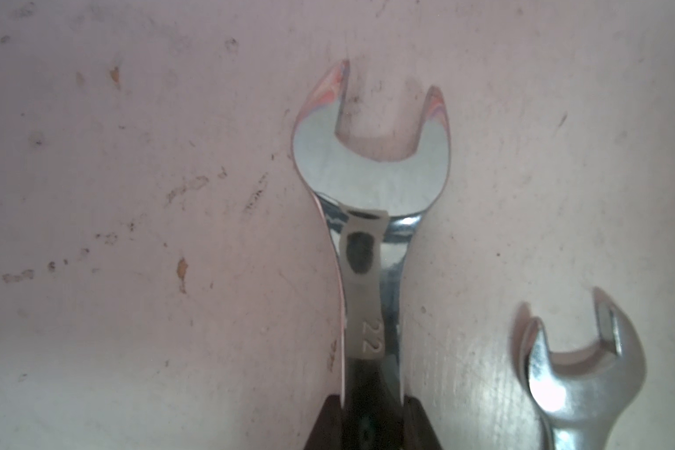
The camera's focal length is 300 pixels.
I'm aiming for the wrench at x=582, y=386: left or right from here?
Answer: right
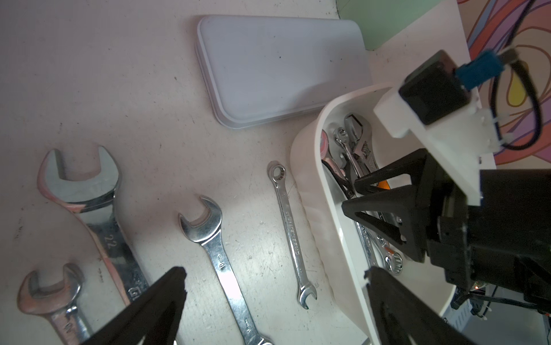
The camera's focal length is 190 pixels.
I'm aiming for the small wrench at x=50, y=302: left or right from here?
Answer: left
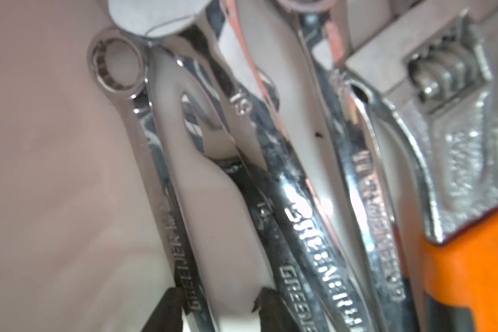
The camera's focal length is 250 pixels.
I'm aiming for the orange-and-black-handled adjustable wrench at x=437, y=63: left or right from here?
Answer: right
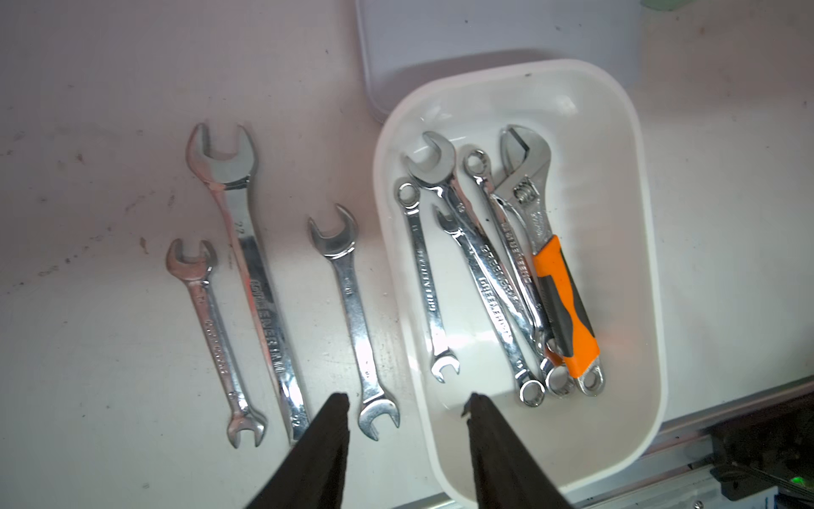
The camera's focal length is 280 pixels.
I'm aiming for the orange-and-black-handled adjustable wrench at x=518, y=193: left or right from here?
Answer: right
